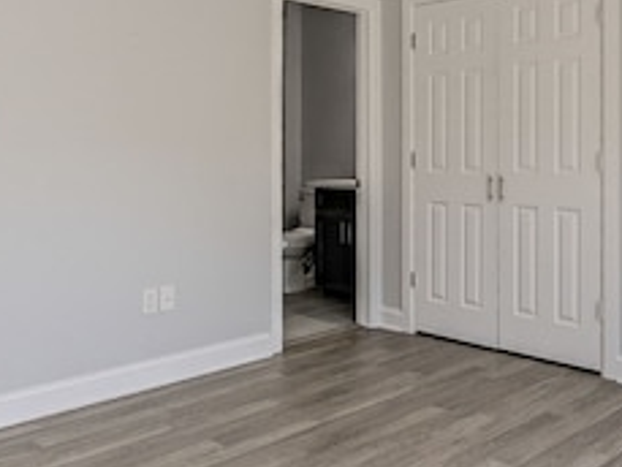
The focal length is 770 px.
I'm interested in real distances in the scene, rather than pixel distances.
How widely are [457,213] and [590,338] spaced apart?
1.07 metres

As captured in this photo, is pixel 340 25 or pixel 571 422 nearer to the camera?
pixel 571 422

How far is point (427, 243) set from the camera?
15.8 feet

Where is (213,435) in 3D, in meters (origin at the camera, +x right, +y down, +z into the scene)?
(-0.39, 0.82, 3.31)

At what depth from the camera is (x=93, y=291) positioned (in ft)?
12.3

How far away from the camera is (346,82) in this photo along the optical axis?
6.39 m

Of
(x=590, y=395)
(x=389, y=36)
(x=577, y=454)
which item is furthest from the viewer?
(x=389, y=36)

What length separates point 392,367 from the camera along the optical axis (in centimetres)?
422

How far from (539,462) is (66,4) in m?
2.81

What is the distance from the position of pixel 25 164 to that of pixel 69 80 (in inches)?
17.0

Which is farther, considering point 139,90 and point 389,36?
point 389,36

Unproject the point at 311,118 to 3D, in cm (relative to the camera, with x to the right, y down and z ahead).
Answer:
(1, -105, 678)

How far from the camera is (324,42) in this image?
258 inches

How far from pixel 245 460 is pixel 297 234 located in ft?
11.1

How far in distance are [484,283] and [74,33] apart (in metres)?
2.61

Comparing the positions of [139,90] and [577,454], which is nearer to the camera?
[577,454]

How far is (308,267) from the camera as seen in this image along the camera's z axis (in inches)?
253

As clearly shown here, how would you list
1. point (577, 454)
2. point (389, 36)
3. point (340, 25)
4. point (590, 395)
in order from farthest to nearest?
point (340, 25) > point (389, 36) > point (590, 395) > point (577, 454)

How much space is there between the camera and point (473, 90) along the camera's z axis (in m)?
4.41

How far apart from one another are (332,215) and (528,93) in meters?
2.10

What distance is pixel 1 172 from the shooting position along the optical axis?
134 inches

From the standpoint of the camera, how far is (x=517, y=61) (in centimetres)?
416

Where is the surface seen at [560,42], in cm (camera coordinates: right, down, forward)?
(134, -103, 395)
